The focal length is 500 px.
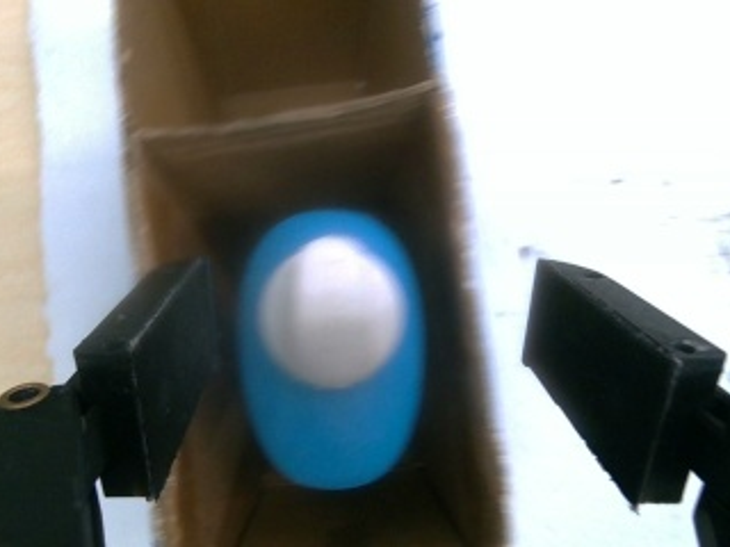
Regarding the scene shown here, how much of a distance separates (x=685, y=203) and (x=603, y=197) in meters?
0.05

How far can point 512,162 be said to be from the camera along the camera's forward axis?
32.6cm

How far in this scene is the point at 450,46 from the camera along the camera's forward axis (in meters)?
0.34

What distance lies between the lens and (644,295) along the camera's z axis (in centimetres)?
31.9

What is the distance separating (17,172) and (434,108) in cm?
31.0

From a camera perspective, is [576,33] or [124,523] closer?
[124,523]

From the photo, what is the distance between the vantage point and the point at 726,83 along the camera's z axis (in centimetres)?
34.2

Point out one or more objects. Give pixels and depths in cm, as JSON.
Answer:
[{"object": "bottle", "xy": [329, 347], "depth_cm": 14.3}]

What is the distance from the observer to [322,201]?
222 millimetres

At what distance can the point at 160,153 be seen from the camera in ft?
0.51

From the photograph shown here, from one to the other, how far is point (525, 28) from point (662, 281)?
0.19 meters

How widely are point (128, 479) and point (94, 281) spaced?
277mm

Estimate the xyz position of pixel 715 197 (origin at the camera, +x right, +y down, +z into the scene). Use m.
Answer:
(0.220, -0.048, 0.330)

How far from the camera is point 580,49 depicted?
13.36 inches

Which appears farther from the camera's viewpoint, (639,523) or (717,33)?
(717,33)

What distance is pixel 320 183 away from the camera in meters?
0.20

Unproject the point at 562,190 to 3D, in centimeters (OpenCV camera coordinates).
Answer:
(12.4, -5.3, 32.5)

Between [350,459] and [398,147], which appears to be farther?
[398,147]
